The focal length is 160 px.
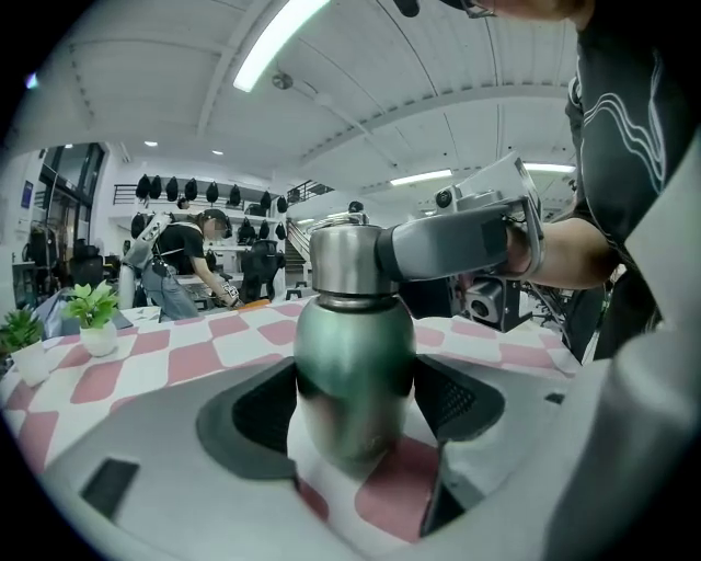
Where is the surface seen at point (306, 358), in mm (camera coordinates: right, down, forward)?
(-26, 45, 84)

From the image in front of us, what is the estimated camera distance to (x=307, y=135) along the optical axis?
2097mm

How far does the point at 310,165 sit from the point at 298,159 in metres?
0.27

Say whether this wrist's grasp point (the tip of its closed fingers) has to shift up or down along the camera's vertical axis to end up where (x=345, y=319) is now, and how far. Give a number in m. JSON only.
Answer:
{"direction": "up", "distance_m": 0.033}

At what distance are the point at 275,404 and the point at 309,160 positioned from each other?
349.6 cm

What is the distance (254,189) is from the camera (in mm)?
1855

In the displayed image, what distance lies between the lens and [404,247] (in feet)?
0.23

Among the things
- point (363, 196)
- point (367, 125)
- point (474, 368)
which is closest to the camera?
point (474, 368)

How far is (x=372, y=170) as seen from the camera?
3258 mm

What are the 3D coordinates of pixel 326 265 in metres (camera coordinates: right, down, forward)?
(-0.013, -0.006, 0.082)

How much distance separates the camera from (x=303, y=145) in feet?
7.72

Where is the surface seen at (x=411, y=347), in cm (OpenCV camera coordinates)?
(3.3, 4.0, 8.7)

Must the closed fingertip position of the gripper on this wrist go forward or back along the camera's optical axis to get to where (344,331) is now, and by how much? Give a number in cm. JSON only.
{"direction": "back", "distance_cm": 3.3}

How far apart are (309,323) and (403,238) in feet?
0.21

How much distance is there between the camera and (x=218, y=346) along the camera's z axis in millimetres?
182

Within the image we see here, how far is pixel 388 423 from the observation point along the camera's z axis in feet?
0.27

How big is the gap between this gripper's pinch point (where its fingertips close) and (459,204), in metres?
0.15

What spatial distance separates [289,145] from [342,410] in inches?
135.83

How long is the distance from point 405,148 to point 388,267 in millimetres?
3341

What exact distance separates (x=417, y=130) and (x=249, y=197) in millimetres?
2709

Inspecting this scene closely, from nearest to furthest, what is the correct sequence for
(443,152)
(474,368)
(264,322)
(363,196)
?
1. (474,368)
2. (264,322)
3. (443,152)
4. (363,196)

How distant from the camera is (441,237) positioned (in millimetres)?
68

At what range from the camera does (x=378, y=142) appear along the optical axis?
2.29 m

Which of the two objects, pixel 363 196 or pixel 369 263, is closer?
pixel 369 263

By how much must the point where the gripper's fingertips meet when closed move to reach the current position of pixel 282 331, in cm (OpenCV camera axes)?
(-12.6, 3.6, 14.4)

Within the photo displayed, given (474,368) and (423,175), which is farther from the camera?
(423,175)

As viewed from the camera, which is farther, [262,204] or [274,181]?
[274,181]
